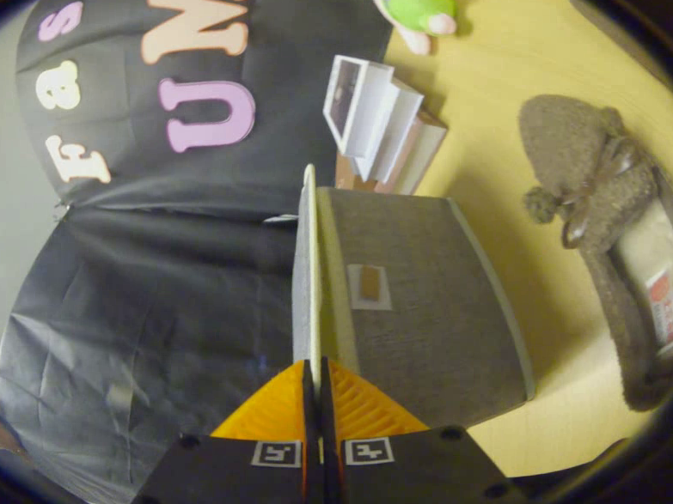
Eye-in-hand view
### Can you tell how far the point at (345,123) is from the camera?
It's 411 millimeters away.

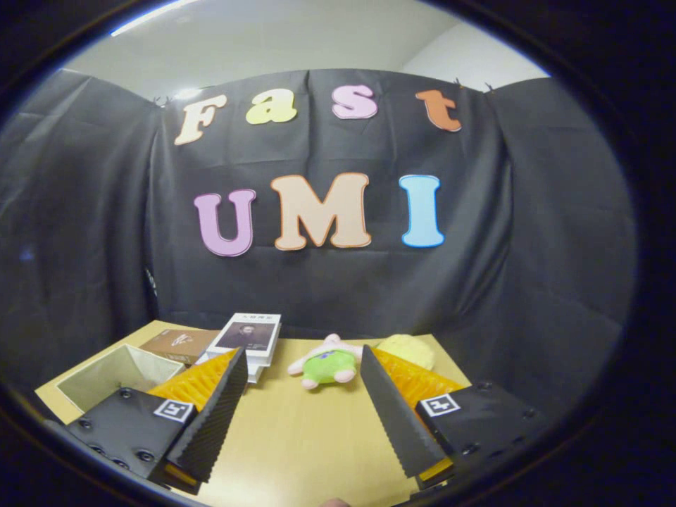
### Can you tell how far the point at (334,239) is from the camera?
It's 893 millimeters away.

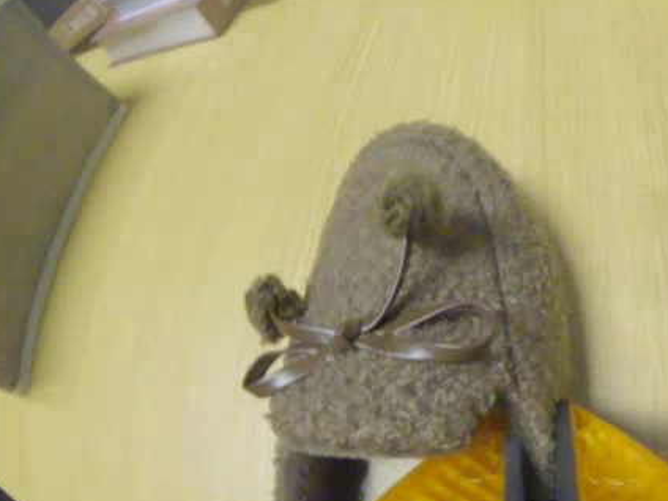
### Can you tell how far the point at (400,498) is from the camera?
It's 104 millimeters away.

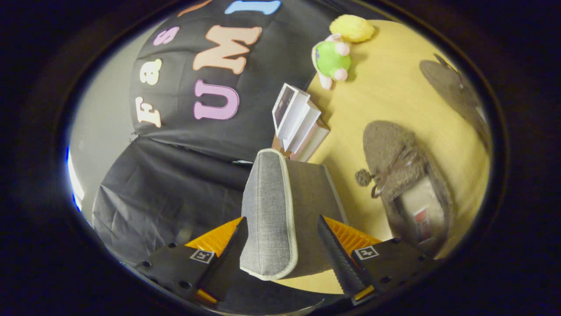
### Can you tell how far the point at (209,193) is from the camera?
It's 814 millimeters away.

